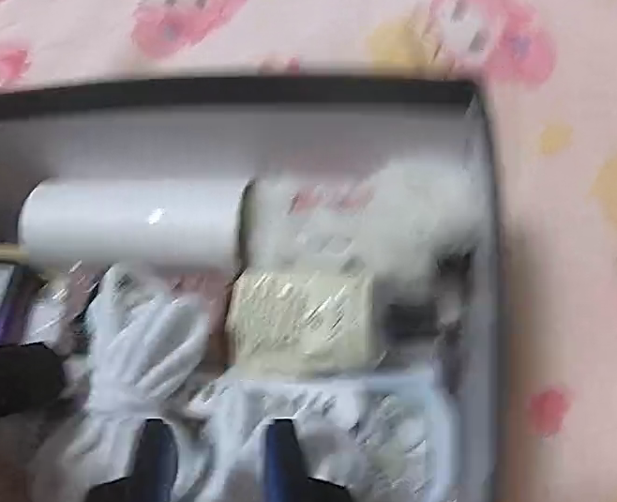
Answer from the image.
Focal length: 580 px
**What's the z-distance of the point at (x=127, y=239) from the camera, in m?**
0.218 metres

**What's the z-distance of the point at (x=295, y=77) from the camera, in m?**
0.187 metres

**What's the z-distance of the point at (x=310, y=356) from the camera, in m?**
0.179 metres

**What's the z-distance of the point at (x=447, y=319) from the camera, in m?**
0.199 metres

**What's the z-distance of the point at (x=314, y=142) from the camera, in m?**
0.207 metres

